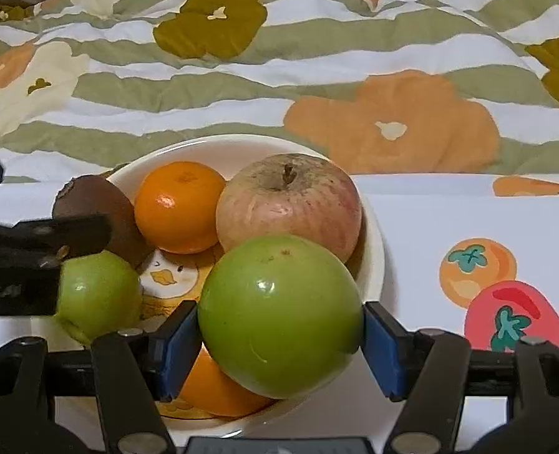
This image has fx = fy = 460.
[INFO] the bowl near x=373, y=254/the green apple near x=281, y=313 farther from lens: The bowl.
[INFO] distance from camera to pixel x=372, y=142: 57.8 cm.
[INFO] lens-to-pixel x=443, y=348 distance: 9.1 cm.
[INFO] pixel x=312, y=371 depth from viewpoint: 11.9 cm.
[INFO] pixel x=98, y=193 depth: 26.1 cm.
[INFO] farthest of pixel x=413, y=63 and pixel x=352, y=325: Pixel x=413, y=63.
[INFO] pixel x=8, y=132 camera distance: 78.6 cm.
